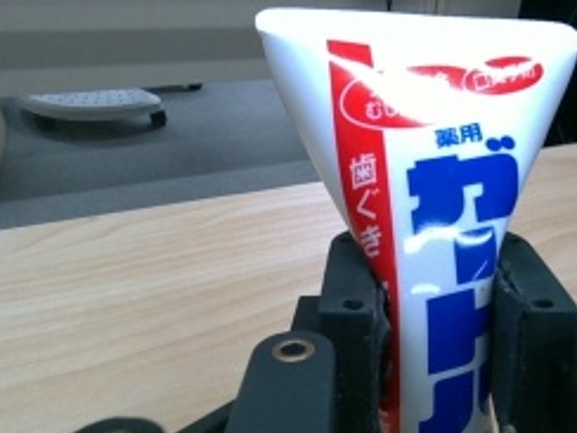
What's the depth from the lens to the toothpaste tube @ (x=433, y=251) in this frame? 8.2 cm.
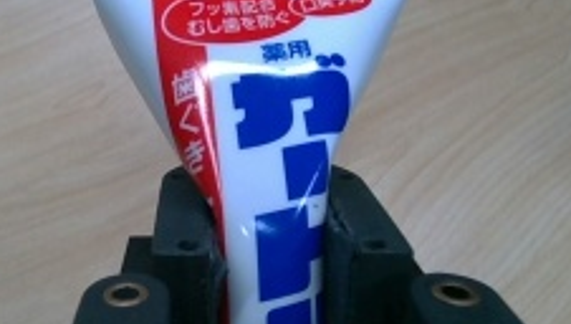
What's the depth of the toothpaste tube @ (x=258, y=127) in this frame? 8.7 cm.
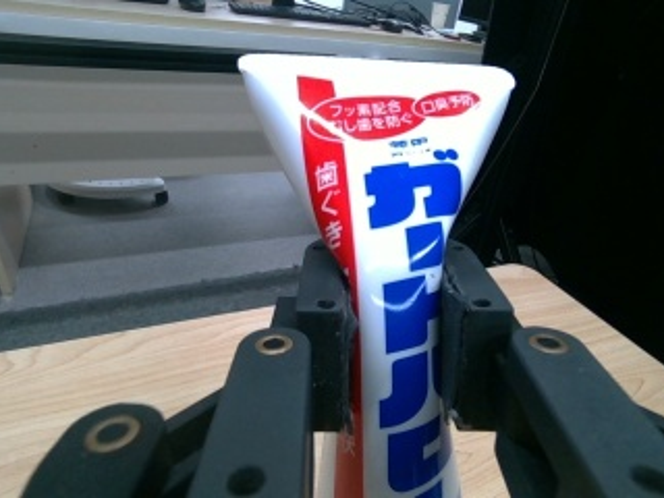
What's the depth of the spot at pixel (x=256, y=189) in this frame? 209.7 cm.
